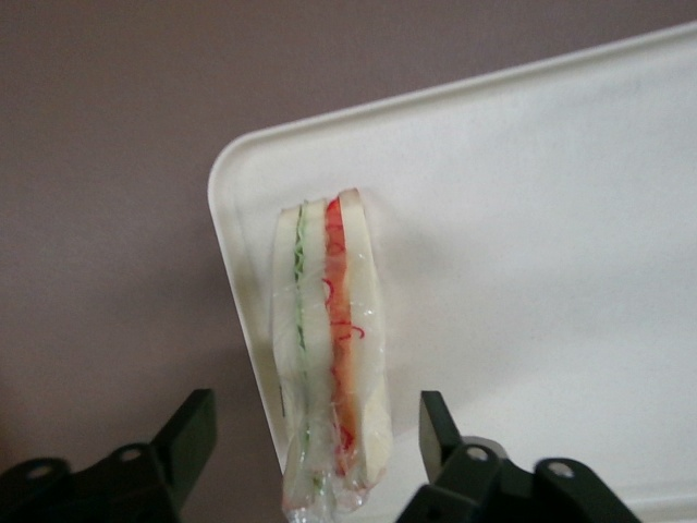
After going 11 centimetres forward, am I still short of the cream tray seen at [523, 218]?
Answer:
no
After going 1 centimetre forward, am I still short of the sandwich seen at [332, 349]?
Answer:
yes
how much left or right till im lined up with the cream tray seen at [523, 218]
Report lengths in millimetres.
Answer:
106 to the right
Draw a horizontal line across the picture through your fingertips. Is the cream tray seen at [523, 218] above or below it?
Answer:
above
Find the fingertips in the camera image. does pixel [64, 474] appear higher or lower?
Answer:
lower
